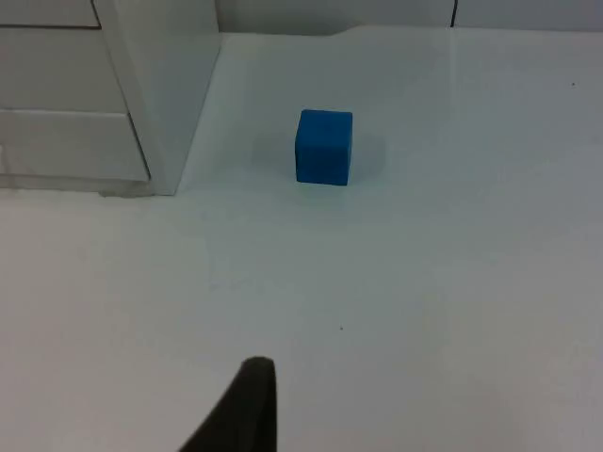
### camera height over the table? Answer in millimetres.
391 millimetres

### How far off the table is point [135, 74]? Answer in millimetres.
132 millimetres

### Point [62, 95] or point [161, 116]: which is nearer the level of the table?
Point [161, 116]

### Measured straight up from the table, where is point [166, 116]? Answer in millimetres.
68 millimetres

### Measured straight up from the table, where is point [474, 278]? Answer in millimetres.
0 millimetres

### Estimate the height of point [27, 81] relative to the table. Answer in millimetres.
125 millimetres

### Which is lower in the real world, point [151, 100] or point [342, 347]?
Point [342, 347]

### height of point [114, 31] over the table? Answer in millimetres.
167 millimetres

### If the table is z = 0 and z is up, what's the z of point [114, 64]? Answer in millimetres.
141 millimetres

